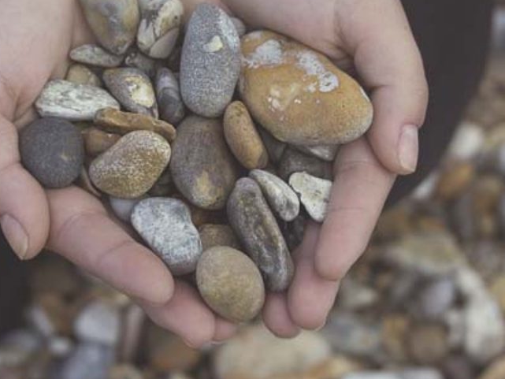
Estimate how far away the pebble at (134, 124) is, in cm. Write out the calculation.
Edge pixels: (94, 117), (175, 134)
True size ≈ 2.6 cm
Size in the image = √((175 - 94)² + (134 - 117)²) = 83 px
Focal length ≈ 1790 px
Depth = focal length · true size / size in the image = 1790 · 2.6 / 83 = 56.1 cm
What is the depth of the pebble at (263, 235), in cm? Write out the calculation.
Edge pixels: (234, 186), (287, 288)
True size ≈ 3.5 cm
Size in the image = √((287 - 234)² + (288 - 186)²) = 115 px
Depth = focal length · true size / size in the image = 1790 · 3.5 / 115 = 54.5 cm
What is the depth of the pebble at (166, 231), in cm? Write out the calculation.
Edge pixels: (134, 204), (194, 271)
True size ≈ 2.7 cm
Size in the image = √((194 - 134)² + (271 - 204)²) = 90 px
Depth = focal length · true size / size in the image = 1790 · 2.7 / 90 = 53.7 cm
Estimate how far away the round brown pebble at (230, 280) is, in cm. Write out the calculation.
Edge pixels: (230, 247), (230, 322)
True size ≈ 2.3 cm
Size in the image = 322 - 247 = 75 px
Depth = focal length · true size / size in the image = 1790 · 2.3 / 75 = 54.9 cm
